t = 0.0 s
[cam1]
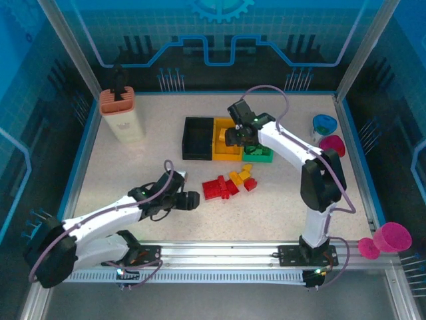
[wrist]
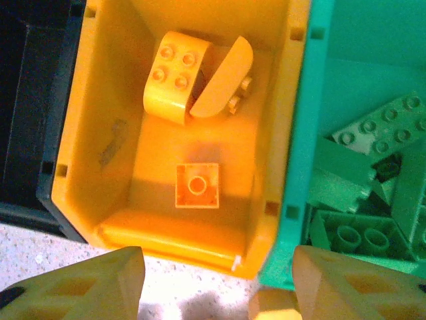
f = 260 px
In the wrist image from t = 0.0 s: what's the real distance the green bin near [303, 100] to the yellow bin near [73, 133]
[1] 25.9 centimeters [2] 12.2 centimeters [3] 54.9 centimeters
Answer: 2
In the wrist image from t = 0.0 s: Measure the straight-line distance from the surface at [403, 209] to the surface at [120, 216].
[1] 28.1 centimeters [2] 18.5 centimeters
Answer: 2
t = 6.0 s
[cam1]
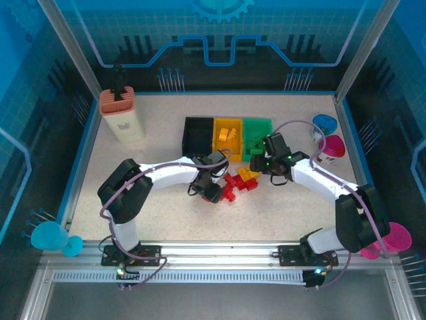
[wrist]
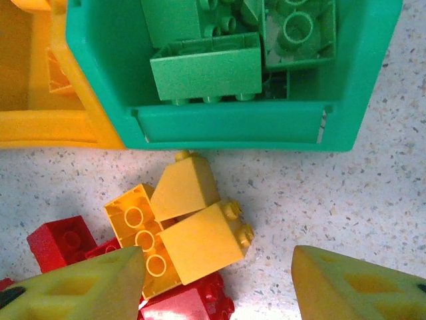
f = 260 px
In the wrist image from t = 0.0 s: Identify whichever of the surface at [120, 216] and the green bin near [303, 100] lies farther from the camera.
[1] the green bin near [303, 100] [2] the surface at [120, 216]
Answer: 2
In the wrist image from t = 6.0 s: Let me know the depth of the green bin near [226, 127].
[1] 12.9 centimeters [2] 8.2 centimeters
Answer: 1
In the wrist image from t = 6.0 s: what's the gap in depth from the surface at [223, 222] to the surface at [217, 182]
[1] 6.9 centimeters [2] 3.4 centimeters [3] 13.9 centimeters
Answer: 2
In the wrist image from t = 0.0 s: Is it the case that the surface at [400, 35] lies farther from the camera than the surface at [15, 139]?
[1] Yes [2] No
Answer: 2
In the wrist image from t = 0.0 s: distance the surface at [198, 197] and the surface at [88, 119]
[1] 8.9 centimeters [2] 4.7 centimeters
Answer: 1
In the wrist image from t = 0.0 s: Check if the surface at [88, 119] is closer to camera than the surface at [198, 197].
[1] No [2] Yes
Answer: 2
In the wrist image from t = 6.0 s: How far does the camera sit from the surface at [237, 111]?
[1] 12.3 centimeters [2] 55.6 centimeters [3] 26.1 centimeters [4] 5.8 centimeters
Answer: 1
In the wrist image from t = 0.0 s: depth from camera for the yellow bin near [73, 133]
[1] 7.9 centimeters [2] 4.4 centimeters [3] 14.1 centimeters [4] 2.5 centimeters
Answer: 3
